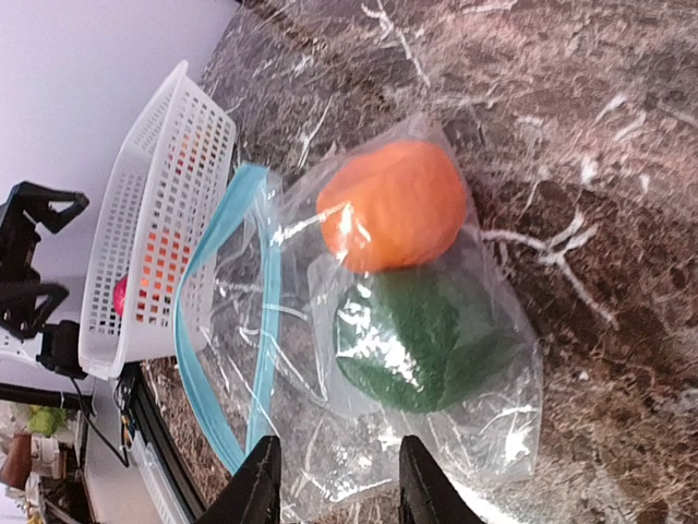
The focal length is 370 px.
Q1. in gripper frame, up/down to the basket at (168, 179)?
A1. up: 1.9cm

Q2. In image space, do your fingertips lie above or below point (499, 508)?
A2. above

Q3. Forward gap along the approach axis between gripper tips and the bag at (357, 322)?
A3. 6.9cm

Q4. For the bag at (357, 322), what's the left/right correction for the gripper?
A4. right: 0.7cm

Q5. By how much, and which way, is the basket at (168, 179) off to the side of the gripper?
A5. left: 16.4cm

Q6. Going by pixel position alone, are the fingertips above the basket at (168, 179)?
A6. no

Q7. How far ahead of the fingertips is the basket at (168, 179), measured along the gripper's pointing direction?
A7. 26.5cm

